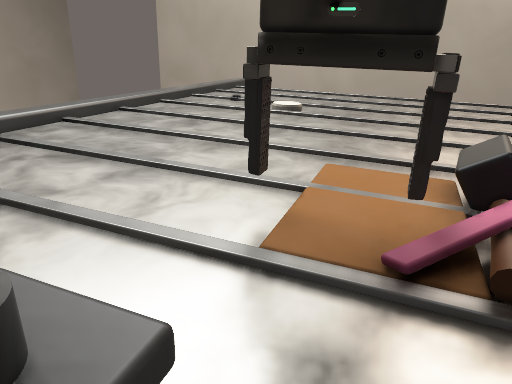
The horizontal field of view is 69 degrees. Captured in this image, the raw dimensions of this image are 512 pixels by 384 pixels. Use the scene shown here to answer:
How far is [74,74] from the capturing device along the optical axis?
3006 millimetres

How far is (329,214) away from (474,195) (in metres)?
0.128

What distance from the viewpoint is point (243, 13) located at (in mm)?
2171

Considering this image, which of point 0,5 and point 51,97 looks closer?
point 0,5

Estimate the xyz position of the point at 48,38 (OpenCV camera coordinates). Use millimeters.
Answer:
(-1524, -1128, 2743)

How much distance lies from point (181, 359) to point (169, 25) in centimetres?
252.6

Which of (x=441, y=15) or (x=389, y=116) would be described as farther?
(x=389, y=116)

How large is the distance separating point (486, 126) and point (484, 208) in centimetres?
52.2

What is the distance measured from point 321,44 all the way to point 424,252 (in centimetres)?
14.3

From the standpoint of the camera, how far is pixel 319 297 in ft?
0.700

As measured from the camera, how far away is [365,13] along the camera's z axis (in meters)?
0.220

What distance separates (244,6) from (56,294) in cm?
228.9

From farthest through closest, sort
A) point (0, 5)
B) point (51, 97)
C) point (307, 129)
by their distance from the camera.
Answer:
point (51, 97)
point (0, 5)
point (307, 129)

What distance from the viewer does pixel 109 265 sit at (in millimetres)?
237

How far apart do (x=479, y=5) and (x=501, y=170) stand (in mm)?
1888

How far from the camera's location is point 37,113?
0.607 metres

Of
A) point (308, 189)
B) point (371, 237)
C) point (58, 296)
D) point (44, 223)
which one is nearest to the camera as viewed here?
point (58, 296)

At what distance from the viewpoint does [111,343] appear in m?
0.132

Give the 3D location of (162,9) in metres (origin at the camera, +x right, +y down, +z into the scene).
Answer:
(-0.588, -1.149, 2.350)

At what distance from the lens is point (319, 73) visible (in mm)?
2122

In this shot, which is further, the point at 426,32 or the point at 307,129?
the point at 307,129

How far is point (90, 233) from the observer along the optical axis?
27.6 centimetres

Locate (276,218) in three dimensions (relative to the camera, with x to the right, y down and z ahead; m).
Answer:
(0.017, 0.022, 0.310)
